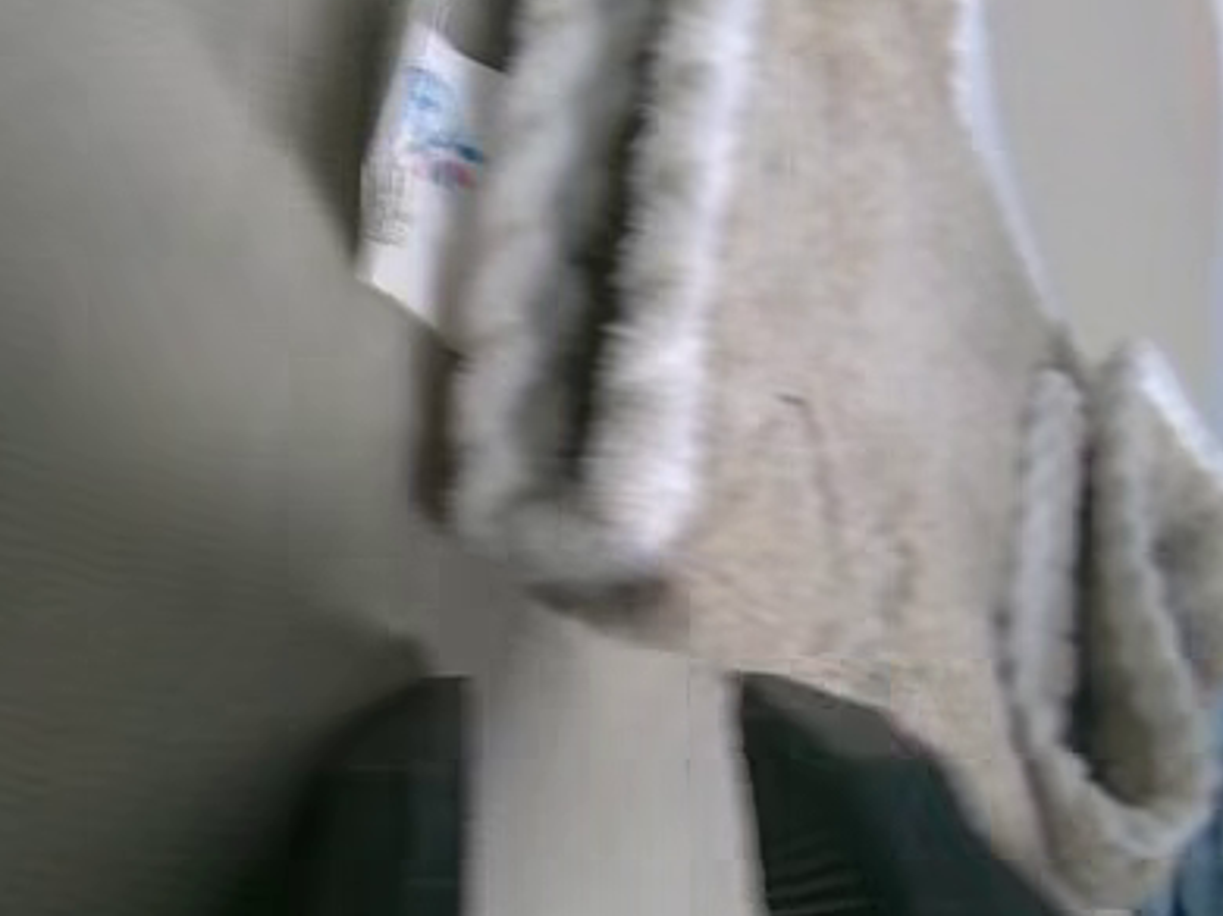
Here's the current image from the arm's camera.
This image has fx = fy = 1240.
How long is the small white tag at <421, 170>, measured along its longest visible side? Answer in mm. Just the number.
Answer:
20
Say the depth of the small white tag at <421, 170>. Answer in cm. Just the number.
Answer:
8.7
